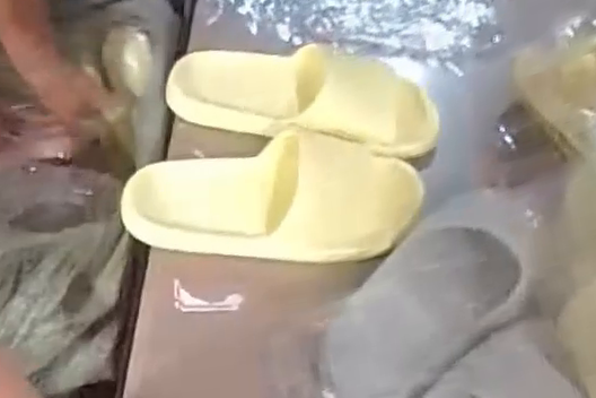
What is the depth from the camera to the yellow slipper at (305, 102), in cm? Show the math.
Edges: (169, 73), (438, 116)
Real size parallel to the image plane ≈ 24.4 cm
Size in pixels = √((438 - 169)² + (116 - 73)²) = 272 px
Focal length ≈ 720 px
Depth = focal length × real size / size in pixels = 720 × 24.4 / 272 = 64.6 cm
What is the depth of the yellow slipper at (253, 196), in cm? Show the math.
Edges: (125, 183), (420, 208)
Real size parallel to the image plane ≈ 24.2 cm
Size in pixels = √((420 - 125)² + (208 - 183)²) = 296 px
Depth = focal length × real size / size in pixels = 720 × 24.2 / 296 = 58.9 cm
